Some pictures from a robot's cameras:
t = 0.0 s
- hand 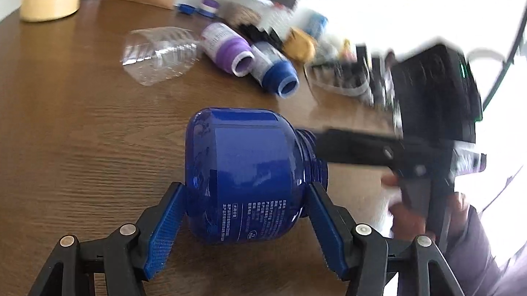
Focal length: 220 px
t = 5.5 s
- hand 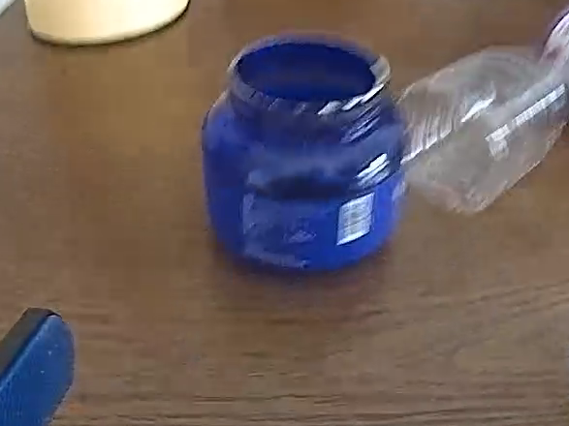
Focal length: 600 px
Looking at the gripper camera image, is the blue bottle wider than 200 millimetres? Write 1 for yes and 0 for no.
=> 0
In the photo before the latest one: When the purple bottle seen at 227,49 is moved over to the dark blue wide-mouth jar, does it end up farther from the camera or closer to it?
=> Closer
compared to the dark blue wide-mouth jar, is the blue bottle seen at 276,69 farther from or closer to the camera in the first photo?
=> Farther
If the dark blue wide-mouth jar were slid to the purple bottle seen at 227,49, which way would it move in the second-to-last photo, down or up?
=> Up
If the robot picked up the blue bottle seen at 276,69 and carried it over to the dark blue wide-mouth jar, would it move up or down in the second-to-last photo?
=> Down
